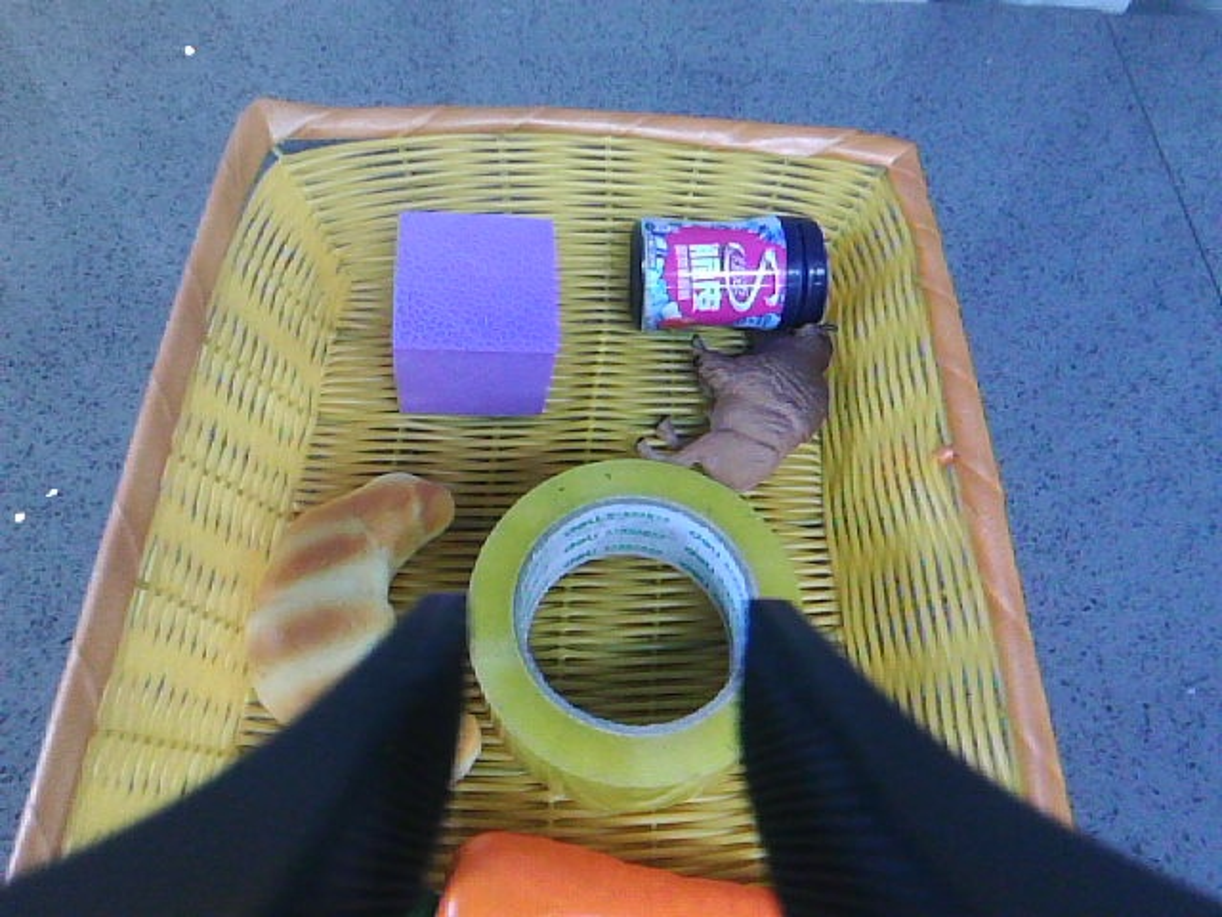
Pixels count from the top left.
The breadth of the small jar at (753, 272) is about 1.7 inches.
